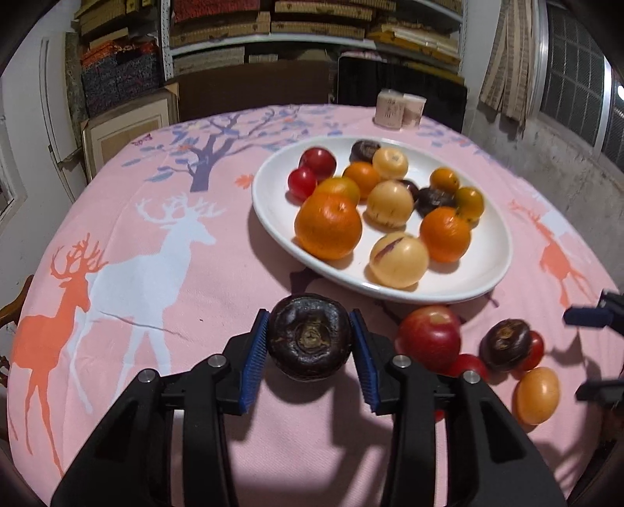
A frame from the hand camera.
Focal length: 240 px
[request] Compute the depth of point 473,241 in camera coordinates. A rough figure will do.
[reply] 20 centimeters
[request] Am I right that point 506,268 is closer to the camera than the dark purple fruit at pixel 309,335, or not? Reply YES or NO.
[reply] NO
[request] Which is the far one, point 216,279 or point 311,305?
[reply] point 216,279
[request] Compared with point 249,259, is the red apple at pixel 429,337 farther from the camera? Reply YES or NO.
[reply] NO
